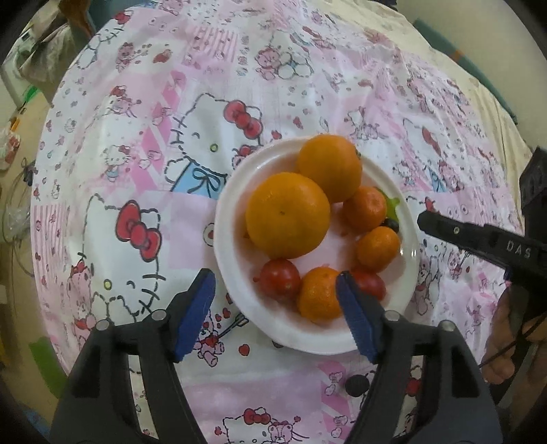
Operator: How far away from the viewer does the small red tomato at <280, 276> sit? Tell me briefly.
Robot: Looks like 143 mm.
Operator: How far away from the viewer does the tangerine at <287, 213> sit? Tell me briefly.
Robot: Looks like 137 mm.
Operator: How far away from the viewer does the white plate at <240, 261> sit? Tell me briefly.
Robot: Looks like 154 mm.
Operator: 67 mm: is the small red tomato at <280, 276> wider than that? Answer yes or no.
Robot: No
